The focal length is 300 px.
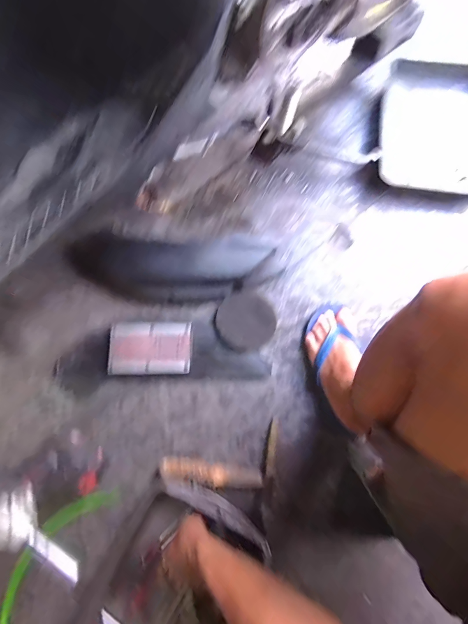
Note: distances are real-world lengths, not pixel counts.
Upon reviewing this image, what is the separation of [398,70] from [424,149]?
8.01 inches

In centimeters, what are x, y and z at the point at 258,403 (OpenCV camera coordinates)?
(5.0, 18.8, 60.8)

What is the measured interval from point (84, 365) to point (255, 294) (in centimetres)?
38.9

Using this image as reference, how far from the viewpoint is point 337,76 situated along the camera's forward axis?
76.1 cm

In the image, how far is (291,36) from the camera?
1.415 feet

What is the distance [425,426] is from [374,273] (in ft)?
1.693

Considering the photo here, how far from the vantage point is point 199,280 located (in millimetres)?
624

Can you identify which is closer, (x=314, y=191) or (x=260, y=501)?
(x=260, y=501)

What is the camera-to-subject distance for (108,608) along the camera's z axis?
1.767ft

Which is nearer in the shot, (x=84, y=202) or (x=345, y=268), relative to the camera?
(x=84, y=202)

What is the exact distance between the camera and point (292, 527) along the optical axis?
1.780 feet

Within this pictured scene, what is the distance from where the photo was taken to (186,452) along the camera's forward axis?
1.941 ft

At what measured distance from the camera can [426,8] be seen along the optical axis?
2.933 ft

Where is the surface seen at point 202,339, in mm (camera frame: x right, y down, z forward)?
(-66, 59, 631)

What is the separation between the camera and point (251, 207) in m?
0.688

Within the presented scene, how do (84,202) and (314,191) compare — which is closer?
(84,202)

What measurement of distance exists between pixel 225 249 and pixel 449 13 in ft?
3.414

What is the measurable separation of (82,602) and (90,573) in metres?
0.040

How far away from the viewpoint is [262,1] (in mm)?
374

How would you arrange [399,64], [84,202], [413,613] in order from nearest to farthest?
[84,202] < [413,613] < [399,64]

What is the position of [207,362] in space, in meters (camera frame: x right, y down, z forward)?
(-0.057, 0.107, 0.625)

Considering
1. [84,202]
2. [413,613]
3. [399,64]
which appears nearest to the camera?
[84,202]

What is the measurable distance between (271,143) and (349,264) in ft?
1.097
